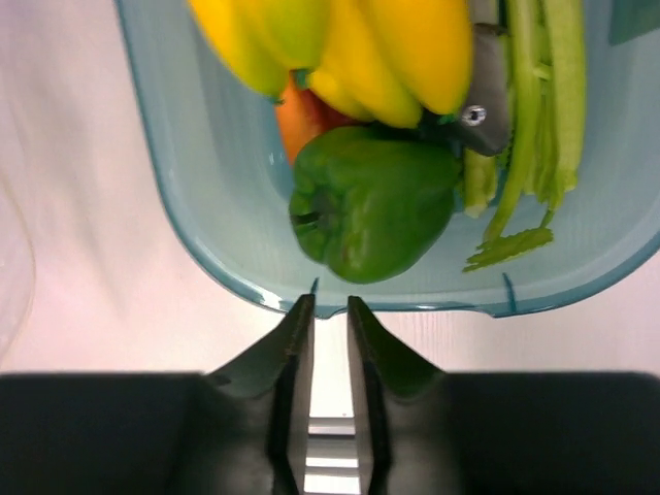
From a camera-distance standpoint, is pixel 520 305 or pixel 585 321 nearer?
pixel 520 305

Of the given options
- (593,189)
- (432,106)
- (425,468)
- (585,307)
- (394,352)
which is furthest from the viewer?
(585,307)

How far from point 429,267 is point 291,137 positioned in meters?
0.113

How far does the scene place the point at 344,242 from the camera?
192 mm

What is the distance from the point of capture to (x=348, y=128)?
0.212m

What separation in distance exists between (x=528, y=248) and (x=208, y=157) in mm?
214

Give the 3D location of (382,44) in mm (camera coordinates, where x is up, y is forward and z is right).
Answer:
(83, 160, 19)

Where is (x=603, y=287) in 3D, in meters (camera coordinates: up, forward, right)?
(-0.016, 0.182, 0.123)

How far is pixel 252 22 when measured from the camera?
139 mm

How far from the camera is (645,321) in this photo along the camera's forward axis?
266 millimetres

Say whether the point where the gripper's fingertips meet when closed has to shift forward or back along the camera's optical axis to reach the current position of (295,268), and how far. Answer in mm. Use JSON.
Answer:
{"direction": "forward", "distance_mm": 74}

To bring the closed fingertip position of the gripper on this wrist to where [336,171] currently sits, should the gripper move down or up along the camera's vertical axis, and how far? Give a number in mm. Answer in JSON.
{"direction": "up", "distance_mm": 57}

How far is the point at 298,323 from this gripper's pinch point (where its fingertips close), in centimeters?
3.8

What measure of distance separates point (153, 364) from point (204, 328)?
6.7 cm

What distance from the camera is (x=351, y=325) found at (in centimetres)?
11.1

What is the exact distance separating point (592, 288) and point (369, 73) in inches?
5.47

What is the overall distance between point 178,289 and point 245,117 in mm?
146

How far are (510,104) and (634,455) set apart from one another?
231 mm

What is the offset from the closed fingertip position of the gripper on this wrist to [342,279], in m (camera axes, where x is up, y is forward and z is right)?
(0.005, 0.059, 0.006)

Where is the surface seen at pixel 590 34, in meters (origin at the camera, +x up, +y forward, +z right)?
(0.112, 0.205, 0.132)

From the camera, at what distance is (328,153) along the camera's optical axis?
0.195 metres

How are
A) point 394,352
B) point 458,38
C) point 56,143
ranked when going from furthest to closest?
point 56,143 → point 458,38 → point 394,352

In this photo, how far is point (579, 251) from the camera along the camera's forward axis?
0.189 metres

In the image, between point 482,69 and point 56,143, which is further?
point 56,143

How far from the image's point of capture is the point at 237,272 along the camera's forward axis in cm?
21.6

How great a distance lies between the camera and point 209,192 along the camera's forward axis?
0.748ft

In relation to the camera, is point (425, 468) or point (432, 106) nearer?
point (425, 468)
